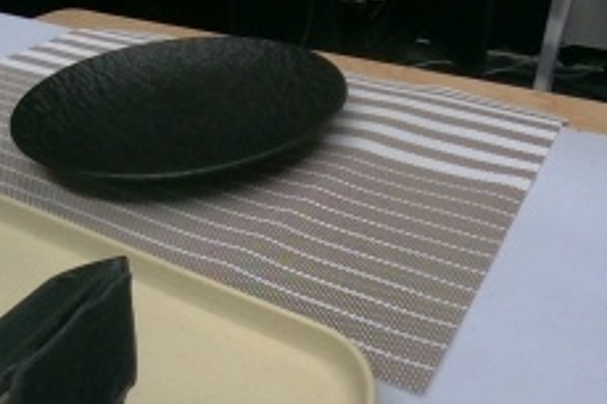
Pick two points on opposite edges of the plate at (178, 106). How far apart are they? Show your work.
Physical span ≈ 20.2 cm
Edges: (10, 124), (344, 93)
Span in the image = √((344 − 10)² + (124 − 93)²) = 335 px
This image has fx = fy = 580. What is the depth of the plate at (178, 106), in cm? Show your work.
Distance from the camera = focal length × physical span ÷ span in the image = 580 × 20.2 ÷ 335 = 35.0 cm
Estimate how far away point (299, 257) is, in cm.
27.0
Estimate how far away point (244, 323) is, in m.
0.23
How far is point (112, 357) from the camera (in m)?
0.08
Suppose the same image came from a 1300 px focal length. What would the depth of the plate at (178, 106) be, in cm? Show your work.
Distance from the camera = focal length × physical span ÷ span in the image = 1300 × 20.2 ÷ 335 = 78.4 cm
